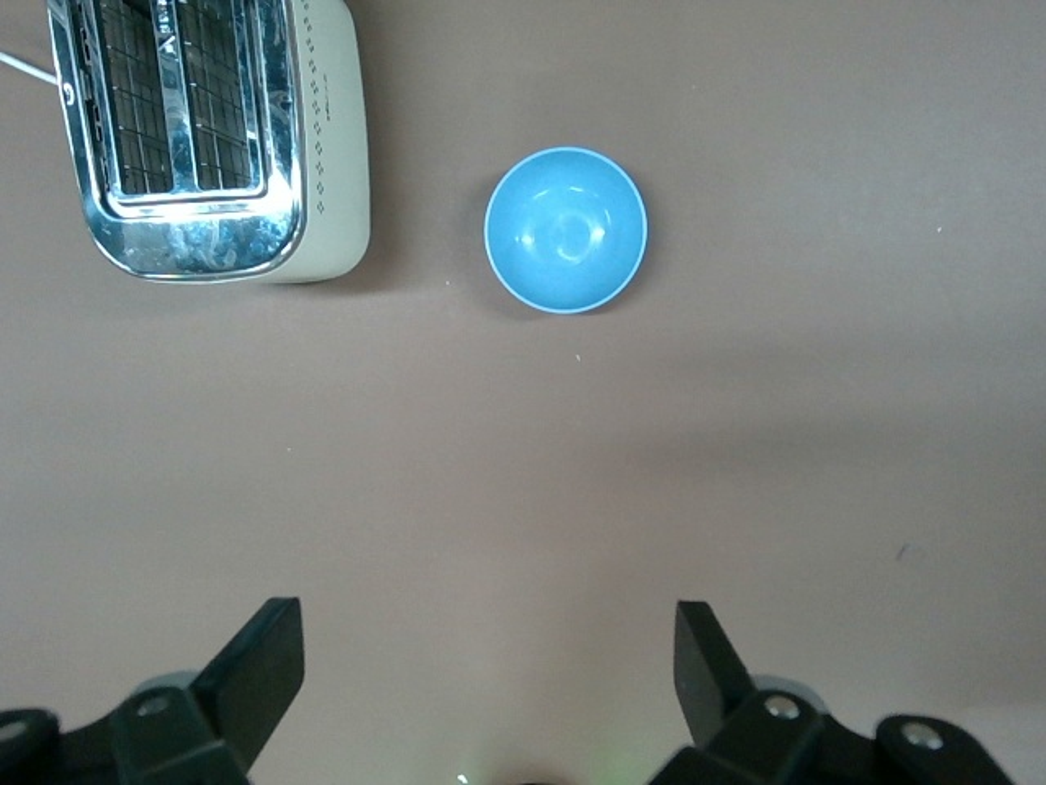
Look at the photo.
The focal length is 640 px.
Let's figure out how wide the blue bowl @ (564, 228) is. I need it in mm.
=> 138mm
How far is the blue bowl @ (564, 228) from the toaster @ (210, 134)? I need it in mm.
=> 284mm
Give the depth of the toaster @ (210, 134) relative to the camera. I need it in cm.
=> 42.6cm
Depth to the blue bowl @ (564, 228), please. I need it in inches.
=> 22.1in
